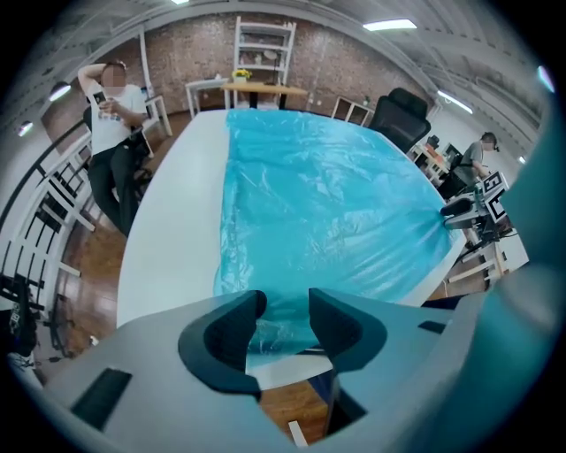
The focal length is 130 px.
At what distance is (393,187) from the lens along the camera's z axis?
9.34 inches

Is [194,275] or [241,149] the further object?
[241,149]

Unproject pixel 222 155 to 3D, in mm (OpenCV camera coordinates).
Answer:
(-98, -116, 202)

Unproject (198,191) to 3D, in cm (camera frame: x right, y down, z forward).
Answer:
(-10.5, -4.1, 15.4)

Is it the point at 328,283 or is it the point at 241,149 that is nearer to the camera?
the point at 328,283

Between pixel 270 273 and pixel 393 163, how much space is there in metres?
0.466

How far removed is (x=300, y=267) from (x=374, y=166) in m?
0.310

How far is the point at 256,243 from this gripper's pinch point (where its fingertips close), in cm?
5.0

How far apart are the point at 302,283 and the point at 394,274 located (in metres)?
0.127

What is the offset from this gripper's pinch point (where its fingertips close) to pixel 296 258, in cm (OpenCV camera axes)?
(0.8, -1.9, 1.8)

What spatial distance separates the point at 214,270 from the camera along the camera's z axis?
4.31 inches

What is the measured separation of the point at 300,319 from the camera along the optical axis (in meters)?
0.099

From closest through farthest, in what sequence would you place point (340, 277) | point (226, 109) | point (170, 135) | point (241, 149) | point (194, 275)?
point (194, 275)
point (340, 277)
point (241, 149)
point (170, 135)
point (226, 109)

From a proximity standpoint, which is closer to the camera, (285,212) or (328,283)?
(328,283)

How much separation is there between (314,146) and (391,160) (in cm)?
28.1

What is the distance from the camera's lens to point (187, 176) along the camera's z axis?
0.546 ft

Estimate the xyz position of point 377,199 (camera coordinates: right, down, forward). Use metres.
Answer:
(0.169, -0.042, 0.201)

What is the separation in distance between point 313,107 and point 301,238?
4223mm

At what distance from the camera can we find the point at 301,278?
11.8 centimetres

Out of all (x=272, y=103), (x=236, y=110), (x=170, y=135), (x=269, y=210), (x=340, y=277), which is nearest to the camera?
(x=340, y=277)

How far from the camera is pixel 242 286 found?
0.106 metres

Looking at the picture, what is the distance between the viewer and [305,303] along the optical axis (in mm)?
107

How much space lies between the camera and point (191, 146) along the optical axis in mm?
215

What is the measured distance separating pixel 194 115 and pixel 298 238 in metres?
3.460

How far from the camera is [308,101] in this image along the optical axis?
106.10 inches

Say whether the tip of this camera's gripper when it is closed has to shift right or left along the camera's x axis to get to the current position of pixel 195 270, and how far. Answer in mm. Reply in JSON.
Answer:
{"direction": "left", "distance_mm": 85}

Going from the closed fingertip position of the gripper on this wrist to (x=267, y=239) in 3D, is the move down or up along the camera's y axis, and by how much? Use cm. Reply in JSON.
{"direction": "up", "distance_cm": 3.7}
